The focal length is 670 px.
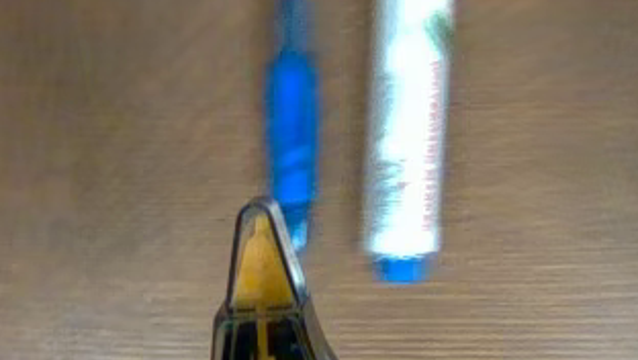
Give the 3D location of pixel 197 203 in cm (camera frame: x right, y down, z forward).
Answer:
(-3.7, 0.7, 20.2)

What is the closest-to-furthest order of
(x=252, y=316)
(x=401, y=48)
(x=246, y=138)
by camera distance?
(x=252, y=316) → (x=401, y=48) → (x=246, y=138)

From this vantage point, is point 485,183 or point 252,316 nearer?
point 252,316

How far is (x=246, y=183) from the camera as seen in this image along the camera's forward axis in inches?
7.84

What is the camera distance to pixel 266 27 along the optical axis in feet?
0.64

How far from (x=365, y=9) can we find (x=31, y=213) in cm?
12.0

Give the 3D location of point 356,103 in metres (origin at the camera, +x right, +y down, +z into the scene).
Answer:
(0.011, -0.022, 0.193)

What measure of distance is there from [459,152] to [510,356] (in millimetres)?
62

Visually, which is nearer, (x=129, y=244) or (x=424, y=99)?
(x=424, y=99)

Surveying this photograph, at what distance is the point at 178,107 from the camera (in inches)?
7.90

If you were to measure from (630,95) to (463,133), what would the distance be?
0.05 metres

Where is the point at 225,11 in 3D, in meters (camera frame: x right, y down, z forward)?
(-0.027, -0.049, 0.197)

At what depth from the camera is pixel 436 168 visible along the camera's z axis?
182 millimetres

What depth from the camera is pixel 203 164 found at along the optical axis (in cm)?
20.1

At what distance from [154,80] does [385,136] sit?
0.239 feet

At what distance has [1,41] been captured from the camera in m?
0.21

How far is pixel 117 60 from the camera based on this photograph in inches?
7.98

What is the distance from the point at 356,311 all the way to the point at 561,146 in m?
0.08

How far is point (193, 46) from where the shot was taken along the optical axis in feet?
0.65

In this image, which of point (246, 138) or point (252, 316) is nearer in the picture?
point (252, 316)

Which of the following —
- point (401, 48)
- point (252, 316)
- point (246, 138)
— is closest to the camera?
point (252, 316)

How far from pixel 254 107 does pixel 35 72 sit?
6.9 centimetres

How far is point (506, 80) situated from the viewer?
0.19 metres
